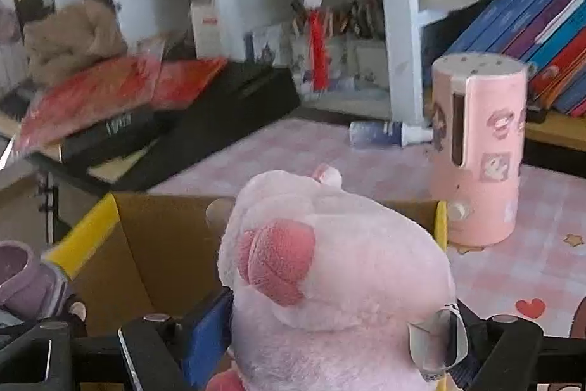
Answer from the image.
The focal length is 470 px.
Input: If the true camera distance of the toy car were mistakenly recorded as the distance of the small bottle seen at (387,134), would the recorded value for the small bottle seen at (387,134) be too high or too low?
(a) too high
(b) too low
Output: b
Input: Which way would you flick the pink plush toy, right or left from the camera's view, to shrink its gap to the toy car?
(a) left
(b) right
Output: a
Input: Going left to right through the image, is the small bottle seen at (387,134) the first of the toy car and the small bottle seen at (387,134) you would count?
(a) no
(b) yes
Output: a
Input: Is the small bottle seen at (387,134) more or less of a hazard to an arm working on the right side of the view than to one on the left?
(a) less
(b) more
Output: b
Input: If this photo were cut into a left photo and a right photo, which one, right or left, would the pink cylindrical container seen at (479,150) mostly fit into?
(a) left
(b) right
Output: b
